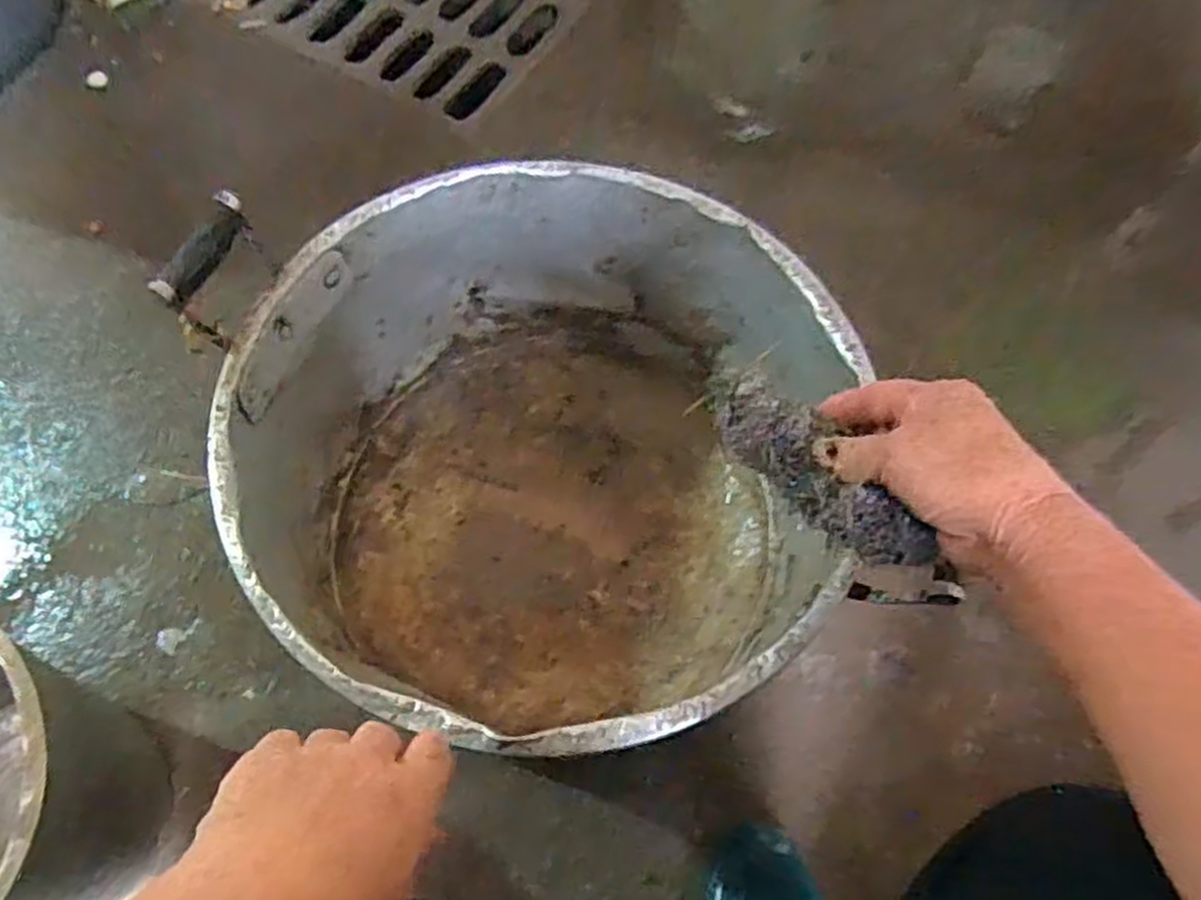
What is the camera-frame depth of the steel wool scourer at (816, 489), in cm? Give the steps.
Edge pixels: (717, 374), (923, 567)
True size parallel to the image plane ≈ 14.6 cm
Apparent size = √((923 - 717)² + (567 - 374)²) = 282 px
Focal length ≈ 810 px
Depth = focal length · true size / apparent size = 810 · 14.6 / 282 = 41.9 cm
